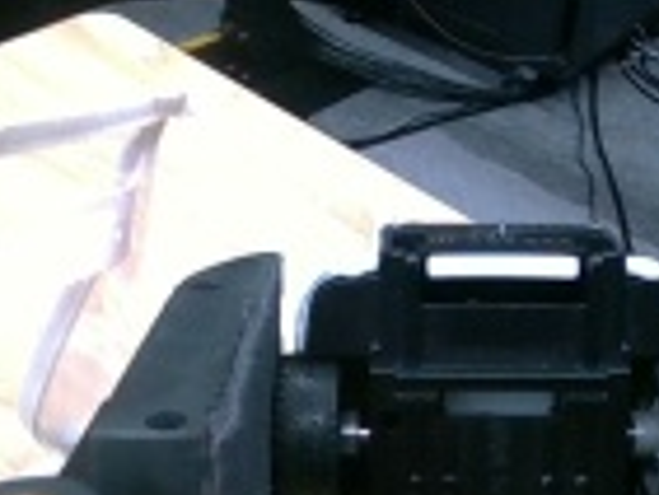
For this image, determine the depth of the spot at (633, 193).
1581 millimetres.

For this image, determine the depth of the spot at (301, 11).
1856 millimetres.

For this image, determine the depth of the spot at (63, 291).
378 millimetres.

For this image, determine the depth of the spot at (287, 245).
524 millimetres.

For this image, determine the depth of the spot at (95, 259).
353 millimetres.

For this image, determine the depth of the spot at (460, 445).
92 millimetres.

